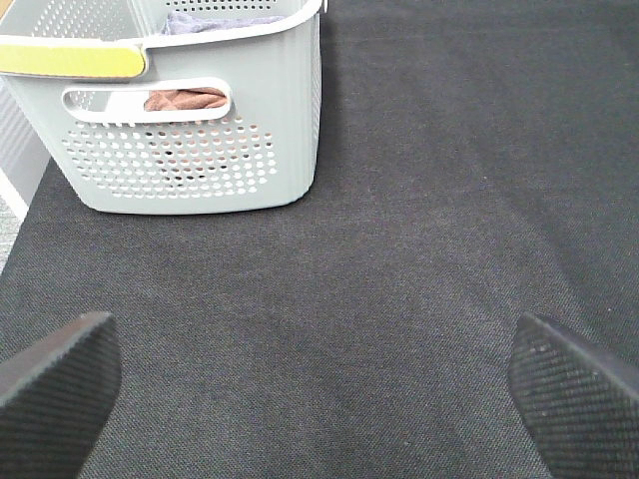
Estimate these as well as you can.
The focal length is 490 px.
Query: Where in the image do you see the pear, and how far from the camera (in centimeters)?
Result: I can't spot any pear.
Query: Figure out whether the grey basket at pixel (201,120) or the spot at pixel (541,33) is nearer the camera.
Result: the grey basket at pixel (201,120)
